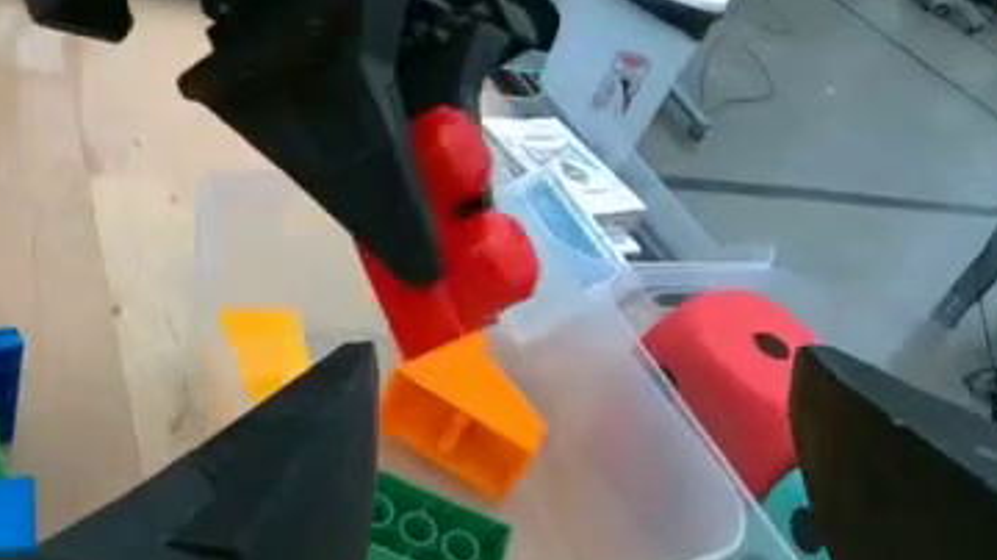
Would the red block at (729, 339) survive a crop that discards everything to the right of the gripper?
No

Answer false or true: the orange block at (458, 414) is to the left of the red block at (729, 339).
True

